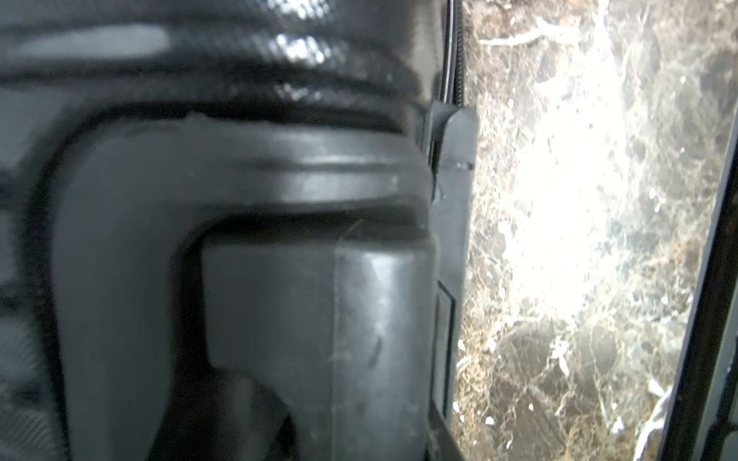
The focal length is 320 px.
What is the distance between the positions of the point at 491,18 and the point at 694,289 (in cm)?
24.9

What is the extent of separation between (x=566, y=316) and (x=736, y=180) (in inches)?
5.78

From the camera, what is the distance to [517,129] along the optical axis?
258 millimetres

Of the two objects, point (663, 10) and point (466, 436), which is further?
point (466, 436)

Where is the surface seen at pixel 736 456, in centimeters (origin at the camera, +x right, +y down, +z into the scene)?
(28.7, 16.6, 26.0)

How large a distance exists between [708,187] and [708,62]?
0.083 metres

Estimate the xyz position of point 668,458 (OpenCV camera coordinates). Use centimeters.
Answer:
(24.6, 17.6, 27.1)

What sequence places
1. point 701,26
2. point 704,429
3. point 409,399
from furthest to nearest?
point 704,429
point 701,26
point 409,399

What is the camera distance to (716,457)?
0.262m

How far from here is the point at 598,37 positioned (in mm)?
243

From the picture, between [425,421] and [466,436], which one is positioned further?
[466,436]

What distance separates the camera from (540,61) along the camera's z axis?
250mm

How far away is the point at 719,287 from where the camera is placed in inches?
9.88

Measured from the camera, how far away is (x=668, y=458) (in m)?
0.271

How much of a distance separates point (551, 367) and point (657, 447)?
0.339 ft

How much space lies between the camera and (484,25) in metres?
0.252

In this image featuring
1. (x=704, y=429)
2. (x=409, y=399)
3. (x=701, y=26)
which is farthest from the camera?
(x=704, y=429)

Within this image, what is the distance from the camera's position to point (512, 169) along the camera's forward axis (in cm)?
26.2

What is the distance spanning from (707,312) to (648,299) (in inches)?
1.62

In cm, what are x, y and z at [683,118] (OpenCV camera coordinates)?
(22.8, -7.6, 24.2)

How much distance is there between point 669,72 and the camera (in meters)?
0.239

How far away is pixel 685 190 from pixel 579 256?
8.3 cm
